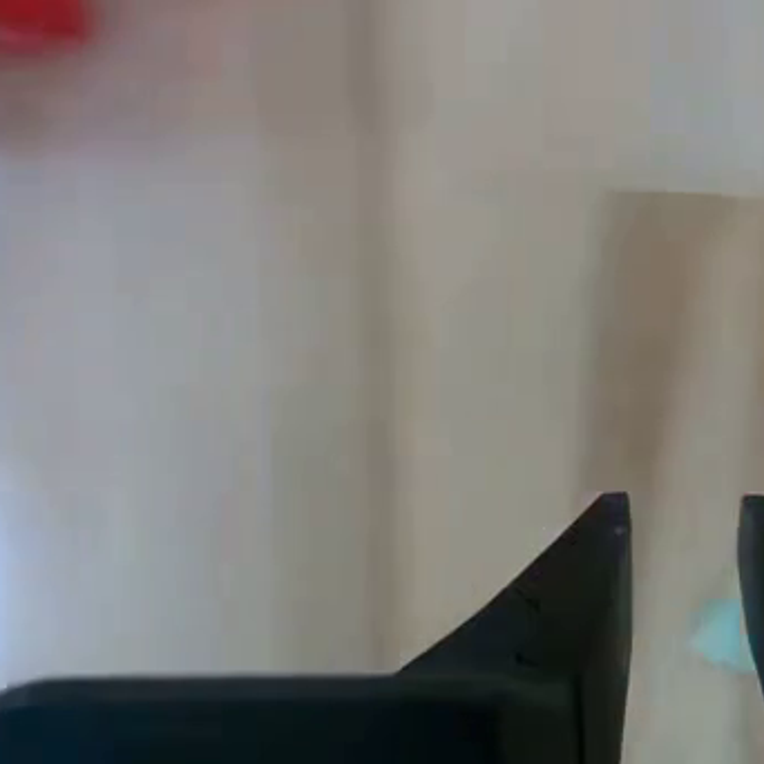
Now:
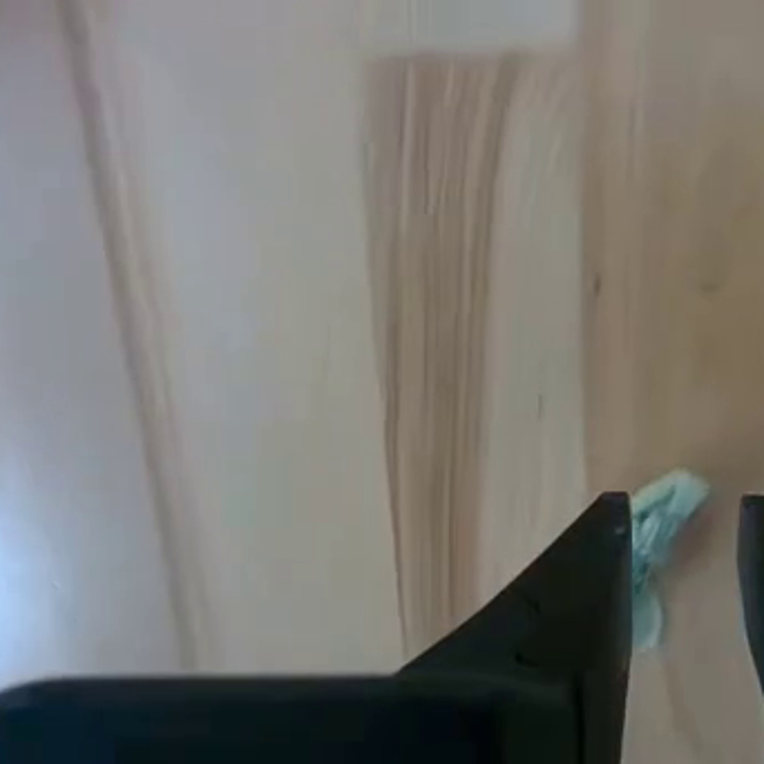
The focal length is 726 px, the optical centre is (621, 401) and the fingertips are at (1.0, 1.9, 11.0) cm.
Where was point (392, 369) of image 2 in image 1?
[595, 431]
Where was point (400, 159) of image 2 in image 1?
[624, 270]
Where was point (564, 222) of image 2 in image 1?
[747, 330]
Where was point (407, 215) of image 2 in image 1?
[622, 318]
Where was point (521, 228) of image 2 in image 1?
[713, 332]
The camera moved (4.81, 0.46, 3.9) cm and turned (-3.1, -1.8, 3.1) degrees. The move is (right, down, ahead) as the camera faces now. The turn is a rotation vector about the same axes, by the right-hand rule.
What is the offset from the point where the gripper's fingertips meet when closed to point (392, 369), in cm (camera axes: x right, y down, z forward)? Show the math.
Same point in image 1: (595, 431)
Lens distortion: small
Corrected for the turn = (595, 431) rotated by (3.1, 1.8, -3.1) degrees = (618, 392)
Disparity in x = 618 - 392 = 226 px
Pixels from centre = 618 - 621 = -3 px
Depth = (focal length * move right - pixels from centre * move ahead) / disparity = (726 * 4.81 - (-3) * 3.9) / 226 = (3492.06 - (-11.7)) / 226 = 3503.76 / 226 = 15.5 cm
Right of the camera = (x - centre x) * depth / focal length = (392 - 621) * 15.5 / 726 = -4.9 cm
Down from the camera = (y - centre y) * depth / focal length = (369 - 401) * 15.5 / 726 = -0.7 cm
Offset = (right, down, depth) - fingertips = (-4.9, -0.7, 15.5) - (1.0, 1.9, 11.0) = (-5.9, -2.6, 4.5) cm
Is that point where the fingertips would close? no
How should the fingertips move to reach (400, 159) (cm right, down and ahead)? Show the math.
Same point in image 1: (624, 270)
Lens distortion: small
Corrected for the turn = (624, 270) rotated by (3.1, 1.8, -3.1) degrees = (639, 228)
Disparity in x = 639 - 400 = 239 px
Pixels from centre = 639 - 621 = 18 px
Depth = (focal length * move right - pixels from centre * move ahead) / disparity = (726 * 4.81 - 18 * 3.9) / 239 = (3492.06 - 70.2) / 239 = 3421.86 / 239 = 14.3 cm
Right of the camera = (x - centre x) * depth / focal length = (400 - 621) * 14.3 / 726 = -4.4 cm
Down from the camera = (y - centre y) * depth / focal length = (159 - 401) * 14.3 / 726 = -4.8 cm
Offset = (right, down, depth) - fingertips = (-4.4, -4.8, 14.3) - (1.0, 1.9, 11.0) = (-5.4, -6.7, 3.3) cm
Is that point where the fingertips would close? no
